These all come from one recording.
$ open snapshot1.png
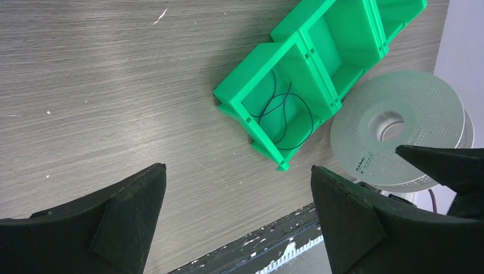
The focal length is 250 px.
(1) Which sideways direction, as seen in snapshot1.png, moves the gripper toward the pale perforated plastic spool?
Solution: right
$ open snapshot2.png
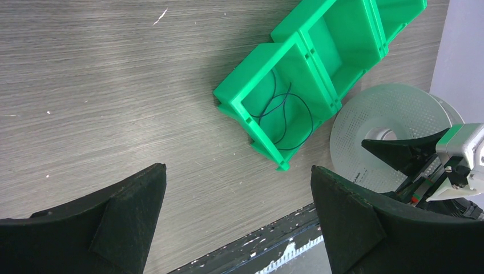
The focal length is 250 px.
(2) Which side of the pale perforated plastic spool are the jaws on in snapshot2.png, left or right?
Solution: left
